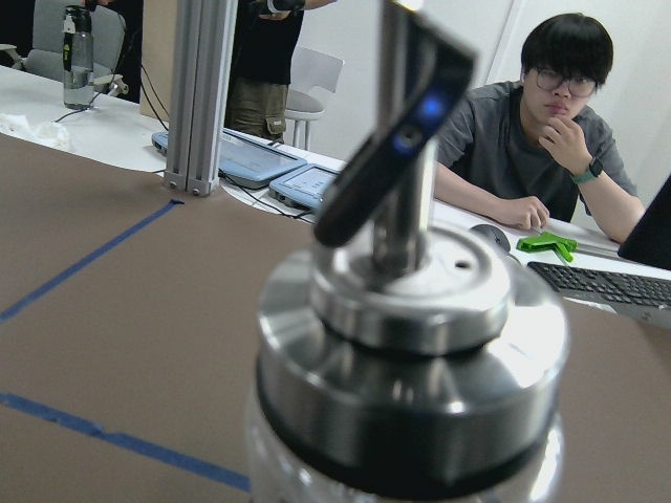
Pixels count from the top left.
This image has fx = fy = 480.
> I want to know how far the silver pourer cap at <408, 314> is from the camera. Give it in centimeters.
13.5 cm
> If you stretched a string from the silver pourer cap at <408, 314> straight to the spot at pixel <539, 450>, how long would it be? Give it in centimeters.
6.4 cm
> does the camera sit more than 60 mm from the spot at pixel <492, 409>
yep
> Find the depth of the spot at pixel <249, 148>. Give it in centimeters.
114.3 cm
